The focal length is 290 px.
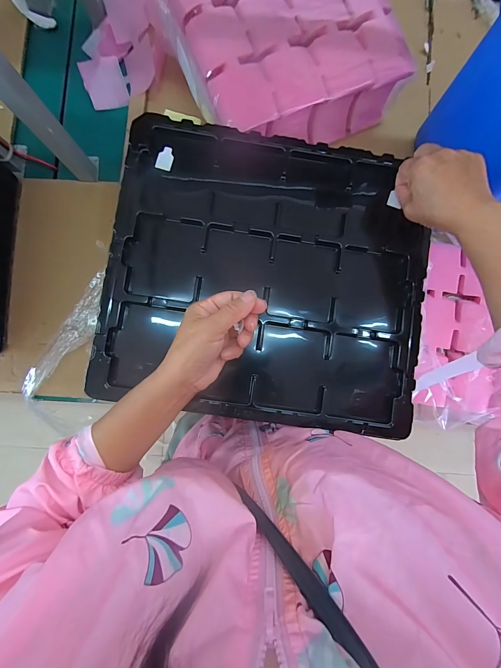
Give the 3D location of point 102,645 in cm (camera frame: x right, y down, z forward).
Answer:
(-7.1, 14.8, 13.9)

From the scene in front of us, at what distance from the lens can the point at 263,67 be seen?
0.440 m

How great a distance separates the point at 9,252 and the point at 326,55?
24.75 inches

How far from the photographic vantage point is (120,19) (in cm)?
56.9

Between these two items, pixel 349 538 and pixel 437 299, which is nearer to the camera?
pixel 349 538

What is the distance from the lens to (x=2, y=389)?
53.4 centimetres

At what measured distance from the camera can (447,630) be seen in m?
0.150

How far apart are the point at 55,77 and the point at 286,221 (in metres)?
0.641

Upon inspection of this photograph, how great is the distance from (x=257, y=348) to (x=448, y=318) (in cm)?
40.7

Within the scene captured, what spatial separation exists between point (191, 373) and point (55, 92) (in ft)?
2.398

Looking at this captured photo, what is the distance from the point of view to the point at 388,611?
0.153 meters

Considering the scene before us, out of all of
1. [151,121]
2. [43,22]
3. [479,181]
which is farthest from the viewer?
[43,22]

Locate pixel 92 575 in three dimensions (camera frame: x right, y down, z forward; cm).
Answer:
(-9.4, 14.3, 17.3)

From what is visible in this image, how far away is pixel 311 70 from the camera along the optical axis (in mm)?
447

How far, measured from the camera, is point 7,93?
0.377 metres

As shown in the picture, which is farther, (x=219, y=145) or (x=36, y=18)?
(x=36, y=18)

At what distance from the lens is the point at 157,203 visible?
347 mm

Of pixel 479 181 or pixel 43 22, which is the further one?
pixel 43 22

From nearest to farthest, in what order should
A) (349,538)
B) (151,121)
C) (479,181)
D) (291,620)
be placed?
(291,620)
(349,538)
(479,181)
(151,121)

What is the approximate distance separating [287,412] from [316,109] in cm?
50.8

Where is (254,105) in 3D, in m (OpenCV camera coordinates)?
(0.006, -0.346, 0.443)

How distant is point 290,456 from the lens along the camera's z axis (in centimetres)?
27.4

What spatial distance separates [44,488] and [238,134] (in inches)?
16.41
